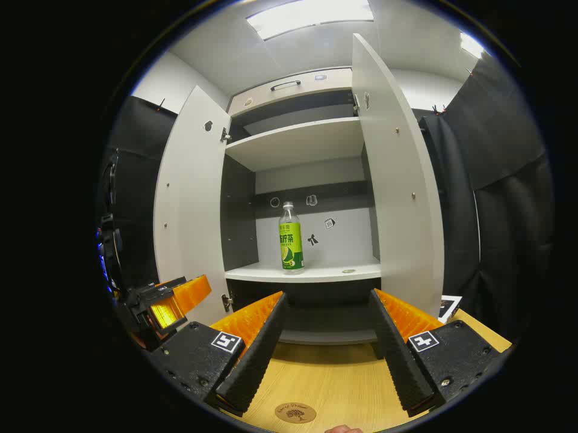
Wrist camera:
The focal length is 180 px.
How far is the marker card near (449, 307) from me, looking through this camera? Tell me briefly.
Answer:
It's 29.8 cm away.
Measure the marker card near (449, 307) to the green label near (291, 238), straight line. Tell me briefly.
Answer:
Somewhere around 55.6 cm.
Could you estimate how far the green label near (291, 238) is from the camera? Tell me briefly.
Answer:
The camera is 53.5 cm from the green label near (291, 238).
Camera distance of the point at (221, 230)? Tell me briefly.
Answer:
That's 58.3 cm.
Tell me the distance from the viewpoint to the point at (256, 218). Tell me briefly.
Answer:
84.0 cm from the camera.
Report the depth difference of the point at (289, 192) with respect to the point at (211, 271). Tell me briefly.
Answer:
The gap is 31.7 cm.
